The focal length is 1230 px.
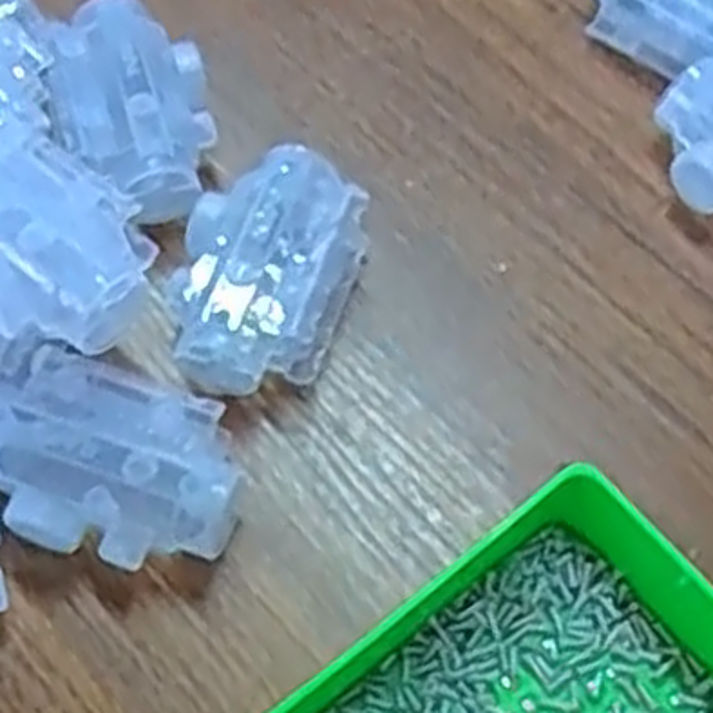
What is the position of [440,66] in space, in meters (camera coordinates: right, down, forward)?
(0.026, -0.092, 0.392)

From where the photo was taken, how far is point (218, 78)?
1.253ft

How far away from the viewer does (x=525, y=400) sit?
1.120ft

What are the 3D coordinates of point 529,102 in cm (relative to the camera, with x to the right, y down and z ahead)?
(5.3, -7.9, 38.7)

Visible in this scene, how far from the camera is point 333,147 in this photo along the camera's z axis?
379 millimetres

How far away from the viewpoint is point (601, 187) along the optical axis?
0.373 meters

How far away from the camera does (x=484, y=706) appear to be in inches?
11.34

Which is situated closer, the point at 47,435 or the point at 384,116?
the point at 47,435

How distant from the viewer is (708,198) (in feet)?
1.182

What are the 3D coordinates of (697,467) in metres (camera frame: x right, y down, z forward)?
(0.091, 0.030, 0.336)

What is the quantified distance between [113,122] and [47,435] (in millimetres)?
94

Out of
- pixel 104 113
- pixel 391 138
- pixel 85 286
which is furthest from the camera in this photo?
pixel 391 138

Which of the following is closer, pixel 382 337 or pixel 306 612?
pixel 306 612

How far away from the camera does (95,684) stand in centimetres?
29.7

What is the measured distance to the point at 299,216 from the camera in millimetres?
333

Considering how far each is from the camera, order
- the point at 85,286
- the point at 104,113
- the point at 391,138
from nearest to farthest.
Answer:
the point at 85,286, the point at 104,113, the point at 391,138

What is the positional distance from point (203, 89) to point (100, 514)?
13.3 cm

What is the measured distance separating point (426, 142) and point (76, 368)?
136mm

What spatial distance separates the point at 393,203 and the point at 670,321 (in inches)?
3.42

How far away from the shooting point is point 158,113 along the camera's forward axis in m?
0.346

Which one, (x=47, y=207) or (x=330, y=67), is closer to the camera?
(x=47, y=207)

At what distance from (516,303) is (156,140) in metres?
0.112

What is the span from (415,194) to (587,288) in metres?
0.058
